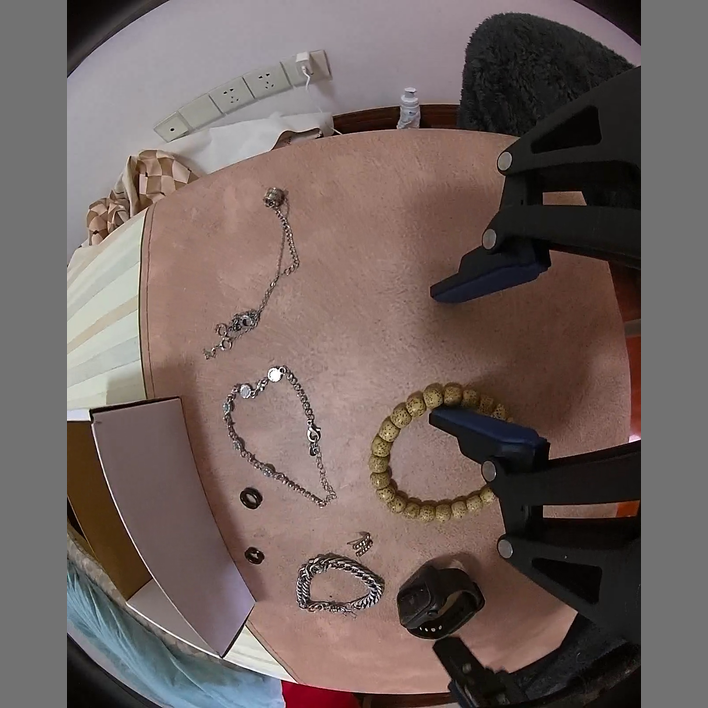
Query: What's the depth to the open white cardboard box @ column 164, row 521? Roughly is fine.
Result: 97 mm.
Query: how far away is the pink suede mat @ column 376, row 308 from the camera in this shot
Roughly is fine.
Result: 130 mm.
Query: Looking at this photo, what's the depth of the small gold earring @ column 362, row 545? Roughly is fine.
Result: 130 mm.
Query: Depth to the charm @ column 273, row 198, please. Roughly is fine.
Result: 132 mm.
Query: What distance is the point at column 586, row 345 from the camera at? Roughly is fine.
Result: 118 mm.
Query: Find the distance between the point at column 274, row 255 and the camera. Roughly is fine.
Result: 136 mm.
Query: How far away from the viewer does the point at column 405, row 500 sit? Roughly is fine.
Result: 127 mm.
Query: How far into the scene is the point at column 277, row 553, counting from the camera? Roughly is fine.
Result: 136 mm.
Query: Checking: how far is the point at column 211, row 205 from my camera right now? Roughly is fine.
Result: 142 mm.
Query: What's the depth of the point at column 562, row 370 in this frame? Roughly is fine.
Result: 120 mm.
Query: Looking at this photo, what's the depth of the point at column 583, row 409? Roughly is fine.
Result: 118 mm.
